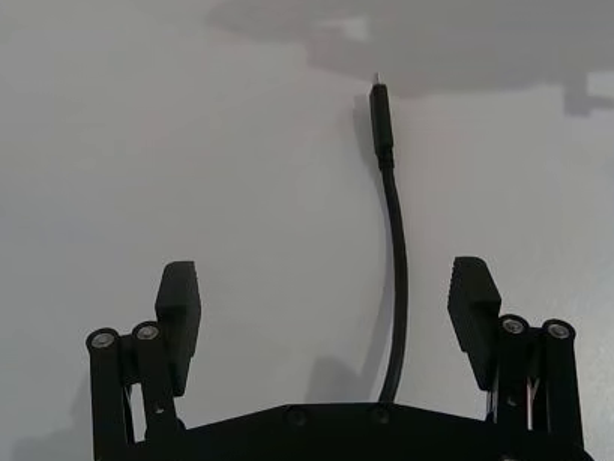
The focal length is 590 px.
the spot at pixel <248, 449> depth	104 mm
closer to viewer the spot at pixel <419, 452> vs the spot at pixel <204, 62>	the spot at pixel <419, 452>
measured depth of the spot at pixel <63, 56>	290 mm
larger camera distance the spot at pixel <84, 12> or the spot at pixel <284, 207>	the spot at pixel <84, 12>
